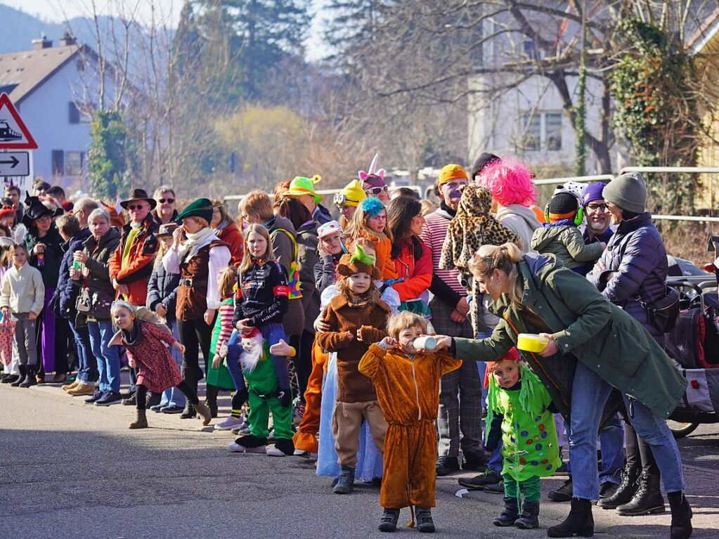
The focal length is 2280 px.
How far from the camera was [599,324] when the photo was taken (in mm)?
12344

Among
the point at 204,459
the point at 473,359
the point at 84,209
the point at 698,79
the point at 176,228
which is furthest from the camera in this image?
the point at 698,79

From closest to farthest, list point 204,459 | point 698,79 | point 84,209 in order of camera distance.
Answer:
1. point 204,459
2. point 84,209
3. point 698,79

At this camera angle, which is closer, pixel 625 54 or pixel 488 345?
pixel 488 345

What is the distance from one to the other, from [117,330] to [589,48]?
1622 inches

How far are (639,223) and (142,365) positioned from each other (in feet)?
23.4

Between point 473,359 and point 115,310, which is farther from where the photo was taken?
point 115,310

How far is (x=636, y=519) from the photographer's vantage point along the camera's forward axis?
13.6 metres

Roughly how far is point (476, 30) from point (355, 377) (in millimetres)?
62787

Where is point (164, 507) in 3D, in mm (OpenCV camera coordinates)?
(-1209, 1480, 14164)

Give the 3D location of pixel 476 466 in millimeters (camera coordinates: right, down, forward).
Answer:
(843, 1428, 16484)

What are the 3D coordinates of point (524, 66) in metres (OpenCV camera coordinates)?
(4.74, -5.82, 65.37)

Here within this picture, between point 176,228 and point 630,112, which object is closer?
point 176,228

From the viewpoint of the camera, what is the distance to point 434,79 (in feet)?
228

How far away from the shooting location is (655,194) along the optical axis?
37.1m

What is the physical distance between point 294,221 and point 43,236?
7.55 meters

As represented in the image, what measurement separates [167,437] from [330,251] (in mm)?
3077

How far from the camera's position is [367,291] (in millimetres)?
15219

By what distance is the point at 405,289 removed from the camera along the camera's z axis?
16250 mm

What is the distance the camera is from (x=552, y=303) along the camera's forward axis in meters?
12.5

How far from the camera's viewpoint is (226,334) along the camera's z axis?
63.7ft

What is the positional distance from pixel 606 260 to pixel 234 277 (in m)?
4.96

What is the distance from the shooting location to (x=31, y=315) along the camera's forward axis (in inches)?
1035
